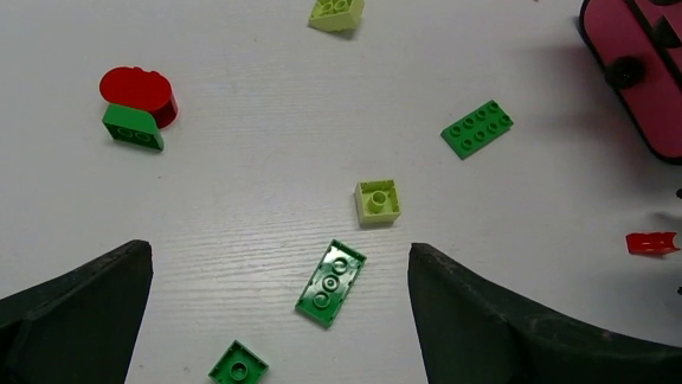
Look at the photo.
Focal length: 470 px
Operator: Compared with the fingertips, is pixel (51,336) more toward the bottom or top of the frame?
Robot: bottom
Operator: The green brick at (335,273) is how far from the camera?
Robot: about 14.9in
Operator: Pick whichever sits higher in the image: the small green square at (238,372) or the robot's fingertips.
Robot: the robot's fingertips
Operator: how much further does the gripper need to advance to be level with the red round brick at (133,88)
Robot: about 9.7in
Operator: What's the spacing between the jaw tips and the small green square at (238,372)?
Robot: about 9.0in
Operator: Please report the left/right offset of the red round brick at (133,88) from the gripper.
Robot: left: 5.4in
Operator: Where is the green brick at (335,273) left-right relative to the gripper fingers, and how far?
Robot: right: 1.5in
